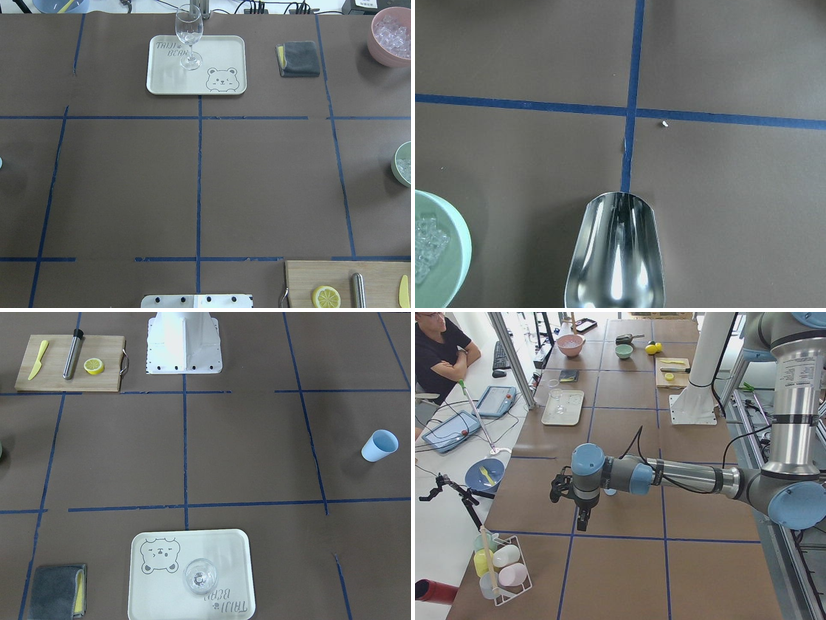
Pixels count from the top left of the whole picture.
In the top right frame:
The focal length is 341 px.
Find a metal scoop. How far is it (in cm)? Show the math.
Position in the image: (615, 256)
Edge pixels: (575, 250), (659, 250)
Apparent size = 659 - 575 = 84 px
Physical size ≈ 8.8 cm
Depth = focal length × physical size / apparent size = 341 × 8.8 / 84 = 35.7 cm
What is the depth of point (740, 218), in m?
0.365
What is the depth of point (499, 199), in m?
0.390
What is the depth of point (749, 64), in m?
0.378
